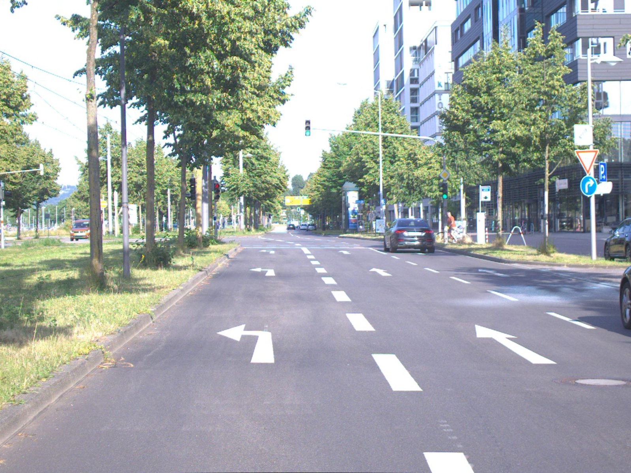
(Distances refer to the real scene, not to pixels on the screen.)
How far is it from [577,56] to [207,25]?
24.0 m

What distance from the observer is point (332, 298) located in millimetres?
24695

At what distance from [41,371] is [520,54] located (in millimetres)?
43724

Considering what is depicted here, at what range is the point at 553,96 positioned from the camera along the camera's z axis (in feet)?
144

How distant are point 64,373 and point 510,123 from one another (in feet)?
111

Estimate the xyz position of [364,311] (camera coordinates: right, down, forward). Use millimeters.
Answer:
(770, 1178, 21422)

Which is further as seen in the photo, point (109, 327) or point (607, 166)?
point (607, 166)

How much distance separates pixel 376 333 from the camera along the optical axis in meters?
17.2

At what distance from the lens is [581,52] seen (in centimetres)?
4457

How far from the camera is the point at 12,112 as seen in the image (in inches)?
2428

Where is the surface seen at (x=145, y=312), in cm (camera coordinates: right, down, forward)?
(-229, 102, 1822)

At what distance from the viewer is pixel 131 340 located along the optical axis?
50.3 feet

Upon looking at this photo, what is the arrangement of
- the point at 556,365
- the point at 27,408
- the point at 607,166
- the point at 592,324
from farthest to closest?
the point at 607,166 > the point at 592,324 > the point at 556,365 > the point at 27,408

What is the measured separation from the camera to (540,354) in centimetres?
1487

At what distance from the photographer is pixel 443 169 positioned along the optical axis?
7253cm

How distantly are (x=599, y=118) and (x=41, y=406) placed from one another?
36.5 meters

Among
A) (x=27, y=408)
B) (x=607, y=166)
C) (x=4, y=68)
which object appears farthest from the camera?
(x=4, y=68)

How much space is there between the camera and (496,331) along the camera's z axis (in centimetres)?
1784

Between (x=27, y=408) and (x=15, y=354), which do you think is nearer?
(x=27, y=408)

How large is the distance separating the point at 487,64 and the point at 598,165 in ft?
45.1

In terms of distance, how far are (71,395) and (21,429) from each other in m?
2.00

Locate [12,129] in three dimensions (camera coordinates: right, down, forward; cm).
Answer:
(-1388, -487, 6152)

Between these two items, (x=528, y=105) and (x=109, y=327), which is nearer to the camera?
(x=109, y=327)
